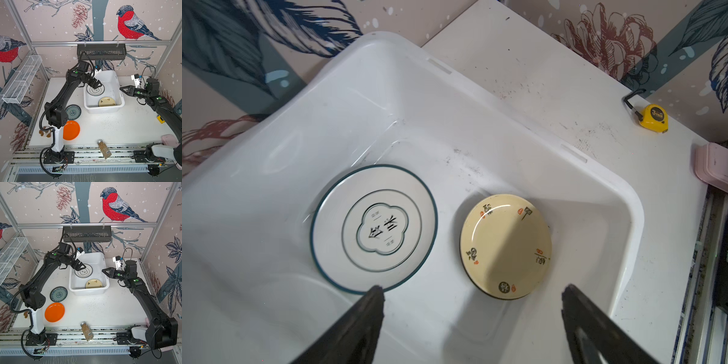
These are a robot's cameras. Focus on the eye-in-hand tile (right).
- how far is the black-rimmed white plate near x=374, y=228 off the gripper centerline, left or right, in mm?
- 149 mm left
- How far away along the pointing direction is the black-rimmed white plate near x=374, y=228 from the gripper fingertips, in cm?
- 19.3 cm
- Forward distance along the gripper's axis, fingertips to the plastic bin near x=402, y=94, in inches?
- 12.0 in
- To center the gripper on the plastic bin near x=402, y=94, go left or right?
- left
